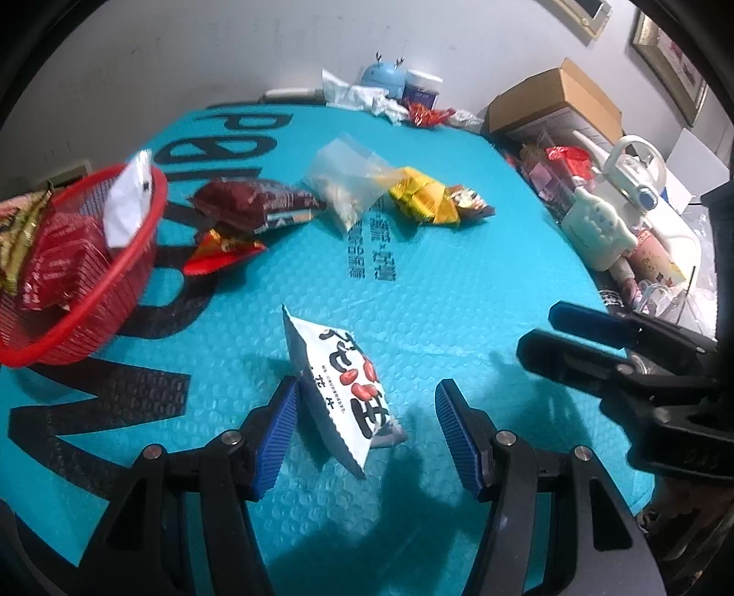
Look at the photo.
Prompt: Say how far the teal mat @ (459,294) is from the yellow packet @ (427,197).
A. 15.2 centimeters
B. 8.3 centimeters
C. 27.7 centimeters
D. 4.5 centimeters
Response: B.

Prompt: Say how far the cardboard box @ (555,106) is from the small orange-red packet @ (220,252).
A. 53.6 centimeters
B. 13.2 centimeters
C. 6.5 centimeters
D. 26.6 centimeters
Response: A.

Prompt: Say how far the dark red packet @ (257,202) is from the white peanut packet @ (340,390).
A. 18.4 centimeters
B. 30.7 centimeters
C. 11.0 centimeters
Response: C.

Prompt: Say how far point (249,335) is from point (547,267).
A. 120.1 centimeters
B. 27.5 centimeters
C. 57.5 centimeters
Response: B.

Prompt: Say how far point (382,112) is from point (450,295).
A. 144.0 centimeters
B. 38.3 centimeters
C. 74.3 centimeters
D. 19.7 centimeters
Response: B.

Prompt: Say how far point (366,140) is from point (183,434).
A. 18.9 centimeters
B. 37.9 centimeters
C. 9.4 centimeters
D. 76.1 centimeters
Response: B.

